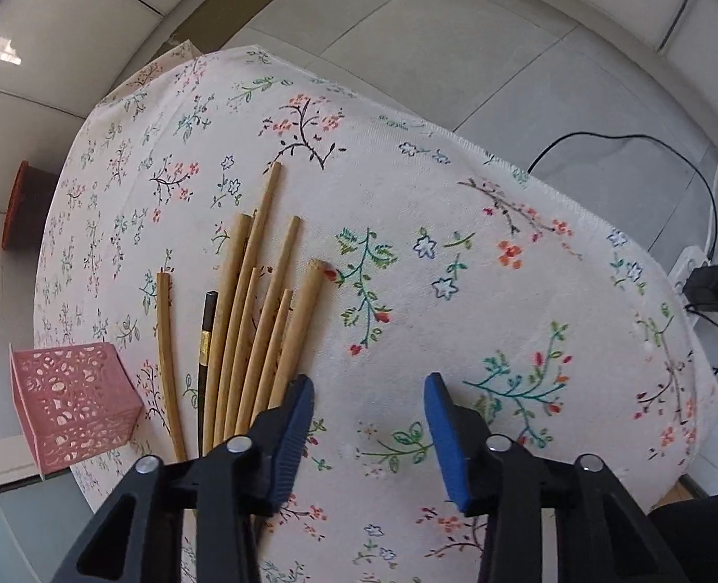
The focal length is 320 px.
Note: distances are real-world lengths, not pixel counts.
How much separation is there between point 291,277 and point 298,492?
0.115 meters

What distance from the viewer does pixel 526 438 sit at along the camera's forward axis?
0.110 m

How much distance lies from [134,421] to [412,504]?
220 mm

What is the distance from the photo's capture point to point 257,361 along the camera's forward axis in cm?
15.1

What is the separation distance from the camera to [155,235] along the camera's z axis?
0.188 meters

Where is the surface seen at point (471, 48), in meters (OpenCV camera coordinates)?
(0.168, -0.378, 0.365)

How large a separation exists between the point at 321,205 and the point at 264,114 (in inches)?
2.92

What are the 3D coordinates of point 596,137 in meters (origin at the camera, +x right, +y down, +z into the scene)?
(0.317, -0.214, 0.307)

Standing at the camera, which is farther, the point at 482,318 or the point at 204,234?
the point at 204,234

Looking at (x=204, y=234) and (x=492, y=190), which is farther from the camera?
(x=204, y=234)

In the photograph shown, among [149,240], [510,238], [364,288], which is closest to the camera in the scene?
[510,238]

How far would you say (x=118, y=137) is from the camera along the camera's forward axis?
227mm

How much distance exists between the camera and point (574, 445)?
0.102 meters

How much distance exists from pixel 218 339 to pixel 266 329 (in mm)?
31

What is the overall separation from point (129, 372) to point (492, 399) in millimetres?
253

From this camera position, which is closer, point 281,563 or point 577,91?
point 281,563

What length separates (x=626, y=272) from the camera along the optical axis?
11.4 cm

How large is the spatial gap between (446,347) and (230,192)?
0.139 metres

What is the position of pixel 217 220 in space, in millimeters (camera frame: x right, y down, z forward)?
(-81, -41, 167)

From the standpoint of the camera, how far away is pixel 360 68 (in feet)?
1.393

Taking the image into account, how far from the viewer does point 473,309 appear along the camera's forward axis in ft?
0.394

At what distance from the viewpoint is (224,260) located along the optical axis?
6.43 inches

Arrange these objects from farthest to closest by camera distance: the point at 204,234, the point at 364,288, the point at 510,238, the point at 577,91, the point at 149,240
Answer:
the point at 577,91
the point at 149,240
the point at 204,234
the point at 364,288
the point at 510,238
